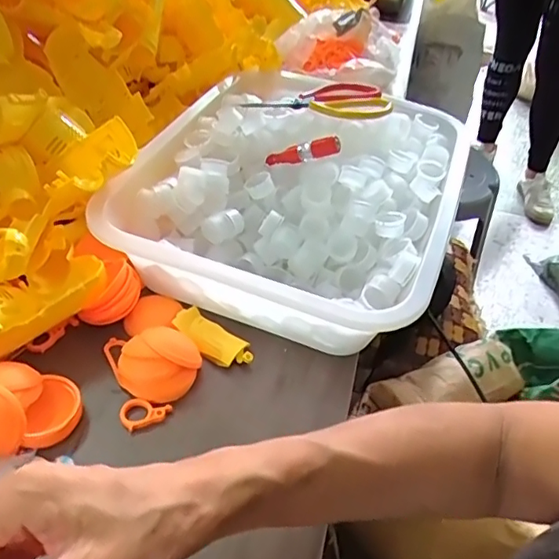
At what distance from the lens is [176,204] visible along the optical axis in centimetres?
52.6

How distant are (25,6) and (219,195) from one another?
25.7 centimetres

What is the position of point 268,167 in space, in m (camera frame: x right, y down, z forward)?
(-0.012, -0.117, 0.589)

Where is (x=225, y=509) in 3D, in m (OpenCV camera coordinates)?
(-0.024, 0.103, 0.254)

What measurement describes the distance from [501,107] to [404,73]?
1.110 metres

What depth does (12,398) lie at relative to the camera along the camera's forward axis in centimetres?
39.1

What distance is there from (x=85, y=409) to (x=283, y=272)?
0.703ft

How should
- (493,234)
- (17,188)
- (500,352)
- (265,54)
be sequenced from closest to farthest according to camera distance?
(17,188), (265,54), (500,352), (493,234)

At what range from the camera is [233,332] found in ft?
1.647

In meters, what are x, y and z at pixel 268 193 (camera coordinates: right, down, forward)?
(-0.011, -0.086, 0.563)

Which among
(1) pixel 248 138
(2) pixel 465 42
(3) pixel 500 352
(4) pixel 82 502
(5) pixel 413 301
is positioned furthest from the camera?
(2) pixel 465 42

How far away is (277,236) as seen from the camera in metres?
0.541

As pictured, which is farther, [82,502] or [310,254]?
[310,254]

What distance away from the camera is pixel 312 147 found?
1.856 ft

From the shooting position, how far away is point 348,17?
2.709 feet

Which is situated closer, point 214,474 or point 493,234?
point 214,474

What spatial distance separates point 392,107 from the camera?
61.2 centimetres

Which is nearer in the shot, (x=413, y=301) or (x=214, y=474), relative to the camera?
(x=214, y=474)

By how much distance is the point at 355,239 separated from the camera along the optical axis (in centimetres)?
53.6

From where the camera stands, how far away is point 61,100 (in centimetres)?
54.2

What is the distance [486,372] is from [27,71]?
2.238ft

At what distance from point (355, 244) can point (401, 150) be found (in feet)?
0.408

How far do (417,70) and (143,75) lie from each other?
3.156 feet
